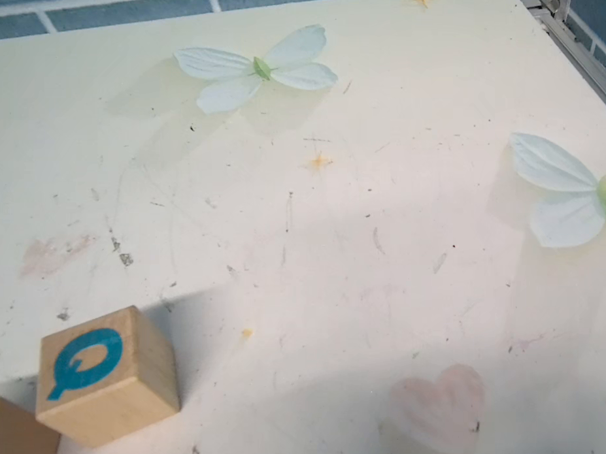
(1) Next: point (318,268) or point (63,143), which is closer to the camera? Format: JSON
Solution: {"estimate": "point (318,268)"}
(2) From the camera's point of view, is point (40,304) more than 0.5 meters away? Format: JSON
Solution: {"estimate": false}
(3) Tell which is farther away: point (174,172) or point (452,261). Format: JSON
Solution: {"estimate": "point (174,172)"}
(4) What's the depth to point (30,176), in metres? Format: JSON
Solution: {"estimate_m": 0.297}
